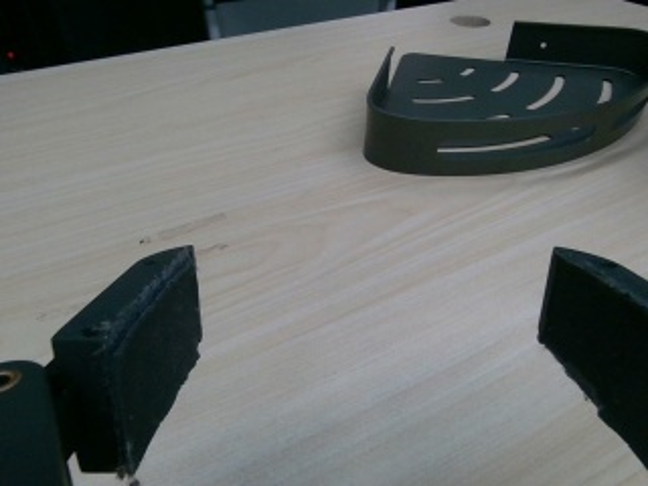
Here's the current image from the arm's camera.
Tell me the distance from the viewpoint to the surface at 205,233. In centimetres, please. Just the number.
25.9
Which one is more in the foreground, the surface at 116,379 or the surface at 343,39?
surface at 116,379
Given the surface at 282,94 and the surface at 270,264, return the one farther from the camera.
surface at 282,94
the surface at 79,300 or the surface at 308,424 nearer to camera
surface at 308,424
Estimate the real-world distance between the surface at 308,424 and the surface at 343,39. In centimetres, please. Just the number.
42.9
